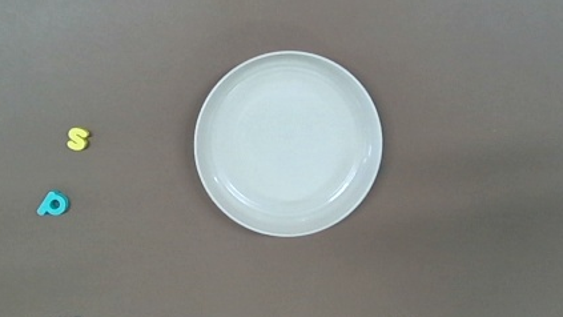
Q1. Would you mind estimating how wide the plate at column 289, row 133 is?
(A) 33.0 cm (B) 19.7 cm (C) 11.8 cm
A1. B

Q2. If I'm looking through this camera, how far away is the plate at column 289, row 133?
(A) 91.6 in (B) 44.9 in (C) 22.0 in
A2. C

